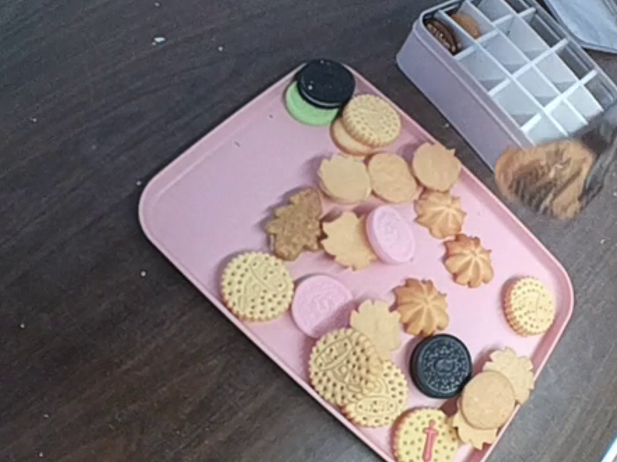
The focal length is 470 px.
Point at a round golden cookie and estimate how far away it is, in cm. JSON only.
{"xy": [256, 280], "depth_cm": 30.6}
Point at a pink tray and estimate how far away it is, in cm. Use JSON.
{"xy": [207, 206], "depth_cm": 32.5}
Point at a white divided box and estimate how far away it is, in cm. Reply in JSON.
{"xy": [518, 84], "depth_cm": 36.5}
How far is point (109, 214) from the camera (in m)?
0.31
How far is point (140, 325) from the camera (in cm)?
29.2
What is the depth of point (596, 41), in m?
0.52
